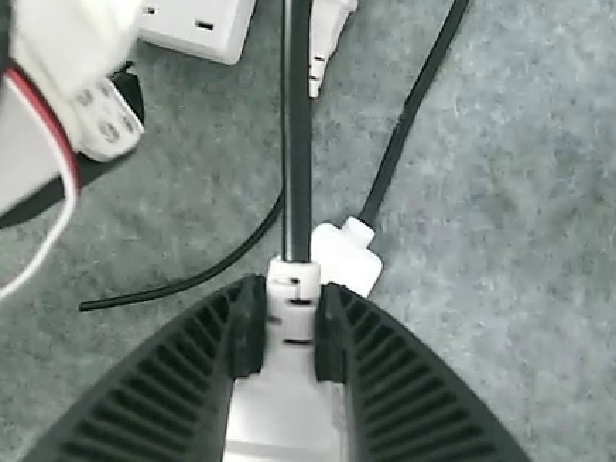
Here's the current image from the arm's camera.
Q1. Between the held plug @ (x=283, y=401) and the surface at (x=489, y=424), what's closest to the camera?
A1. The surface at (x=489, y=424).

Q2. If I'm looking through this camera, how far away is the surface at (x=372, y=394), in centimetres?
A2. 10 cm.

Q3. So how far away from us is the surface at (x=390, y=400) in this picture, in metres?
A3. 0.10 m.

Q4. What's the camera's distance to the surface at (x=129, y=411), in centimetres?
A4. 9 cm.

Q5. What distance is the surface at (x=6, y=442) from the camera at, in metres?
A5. 0.27 m.

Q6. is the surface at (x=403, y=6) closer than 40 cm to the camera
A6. Yes.

